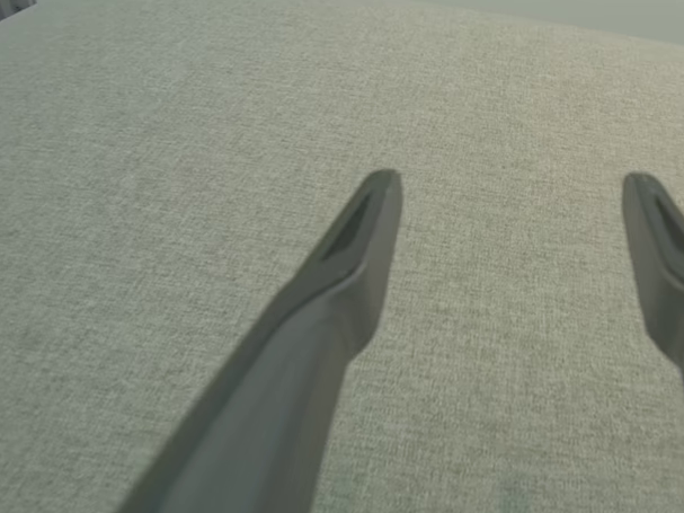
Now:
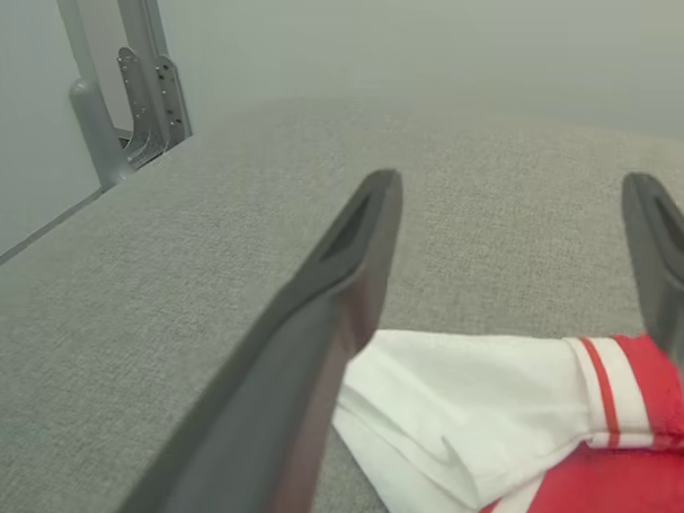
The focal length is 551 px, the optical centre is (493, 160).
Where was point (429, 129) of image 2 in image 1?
[294, 3]
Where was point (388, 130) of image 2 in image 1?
[246, 4]
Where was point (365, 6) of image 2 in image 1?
out of view
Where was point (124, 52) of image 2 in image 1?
out of view
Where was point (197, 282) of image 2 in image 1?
out of view
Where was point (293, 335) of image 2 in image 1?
on the gripper
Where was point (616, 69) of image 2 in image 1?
out of view
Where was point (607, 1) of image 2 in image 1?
out of view
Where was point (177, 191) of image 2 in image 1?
out of view
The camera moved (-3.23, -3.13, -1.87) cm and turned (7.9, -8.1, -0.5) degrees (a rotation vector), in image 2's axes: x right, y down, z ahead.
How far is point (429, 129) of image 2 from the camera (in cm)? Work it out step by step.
Same point in image 1: (294, 3)
Lens distortion: small
Corrected for the turn = (294, 3) rotated by (-7.9, 8.1, 0.5) degrees = (384, 86)
Parallax in x = 384 - 429 = -45 px
Pixels from centre = 384 - 493 = -109 px
Depth = (focal length · move right - pixels from centre · move ahead) / parallax = (551 · (-3.23) - (-109) · (-1.87)) / (-45) = (-1779.73 - 203.83) / (-45) = -1983.56 / (-45) = 44.1 cm
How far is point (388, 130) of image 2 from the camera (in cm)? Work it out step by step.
Same point in image 1: (246, 4)
Lens distortion: small
Corrected for the turn = (246, 4) rotated by (-7.9, 8.1, 0.5) degrees = (341, 88)
Parallax in x = 341 - 388 = -47 px
Pixels from centre = 341 - 493 = -152 px
Depth = (focal length · move right - pixels from centre · move ahead) / parallax = (551 · (-3.23) - (-152) · (-1.87)) / (-47) = (-1779.73 - 284.24) / (-47) = -2063.97 / (-47) = 43.9 cm
